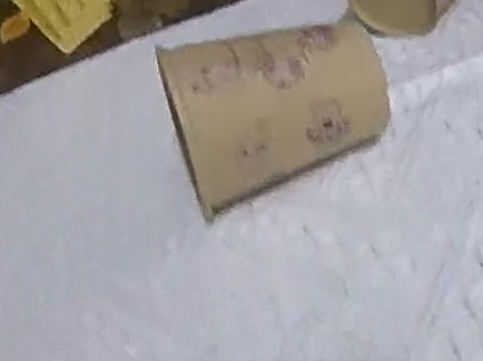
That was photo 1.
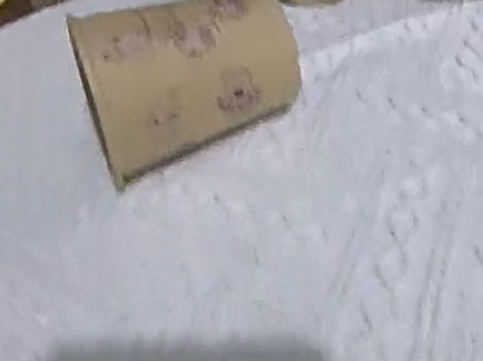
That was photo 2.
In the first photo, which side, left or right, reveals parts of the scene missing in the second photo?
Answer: Left.
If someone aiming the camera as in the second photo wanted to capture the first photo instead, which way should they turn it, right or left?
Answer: Left.
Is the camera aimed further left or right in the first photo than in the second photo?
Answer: Left.
